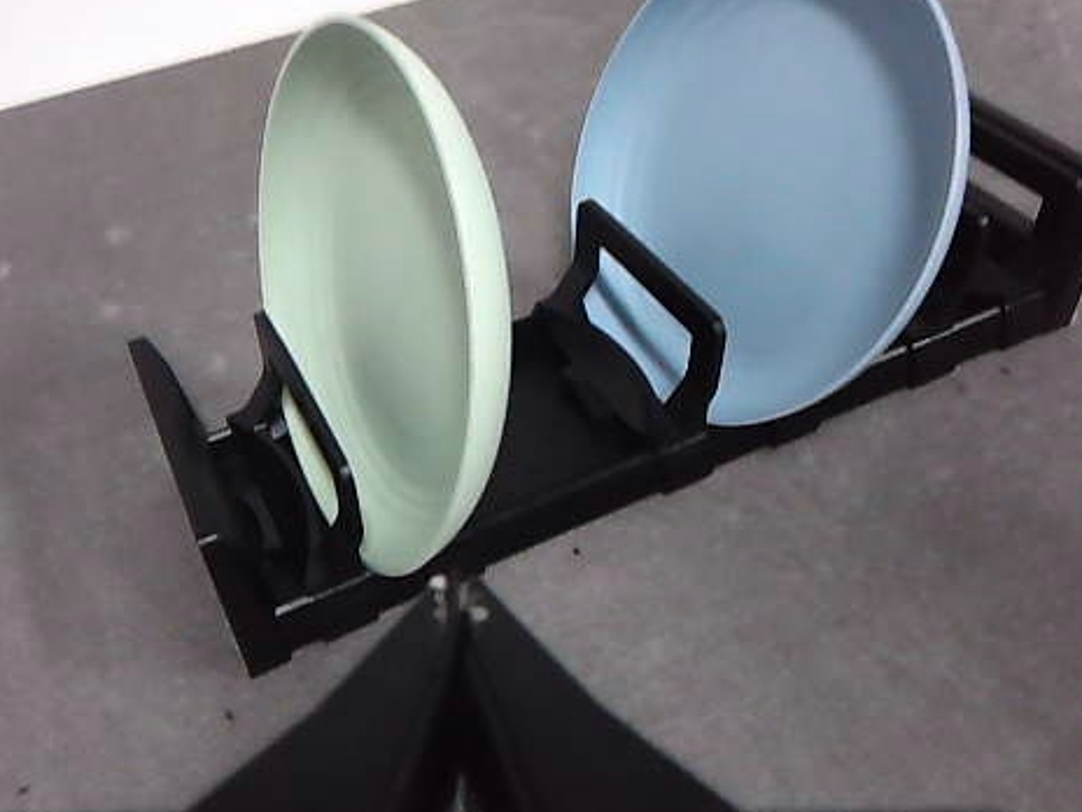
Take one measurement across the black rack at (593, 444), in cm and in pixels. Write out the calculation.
Real size ~ 12.2 cm
Edge pixels: (605, 210), (701, 478)
Apparent size = sqrt((701 - 605)**2 + (478 - 210)**2) = 285 px
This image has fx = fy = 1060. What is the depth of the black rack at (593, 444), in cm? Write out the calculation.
Distance from the camera = focal length * real size / apparent size = 1060 * 12.2 / 285 = 45.4 cm
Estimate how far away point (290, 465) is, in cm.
44.2
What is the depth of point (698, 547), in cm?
42.3
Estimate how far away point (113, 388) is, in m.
0.521
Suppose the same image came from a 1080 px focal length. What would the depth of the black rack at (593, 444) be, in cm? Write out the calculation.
Distance from the camera = focal length * real size / apparent size = 1080 * 12.2 / 285 = 46.2 cm
